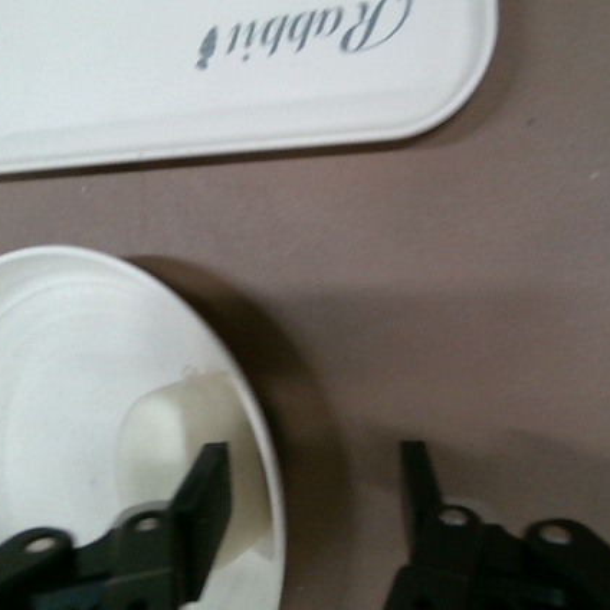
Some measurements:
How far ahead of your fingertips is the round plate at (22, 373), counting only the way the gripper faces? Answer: 8.8 cm
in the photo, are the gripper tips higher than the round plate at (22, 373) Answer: no
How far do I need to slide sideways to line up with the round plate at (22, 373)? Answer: left 13.7 cm
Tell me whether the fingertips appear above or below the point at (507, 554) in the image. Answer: above
